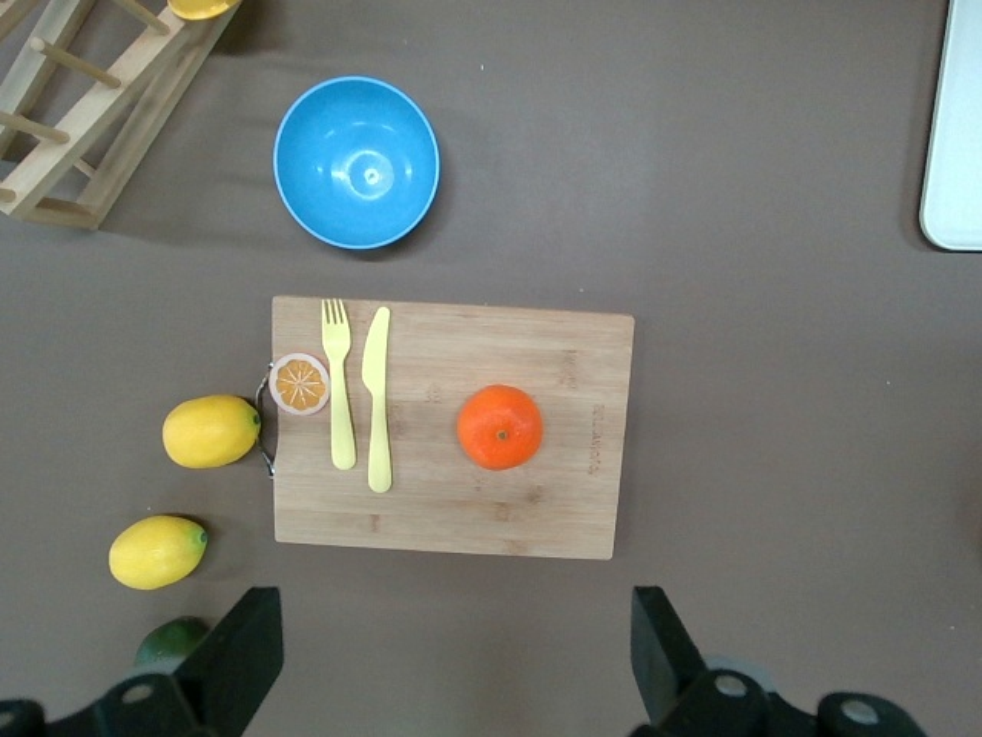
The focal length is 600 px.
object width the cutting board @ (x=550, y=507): 12.7 inches.
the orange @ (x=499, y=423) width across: 2.8 inches.
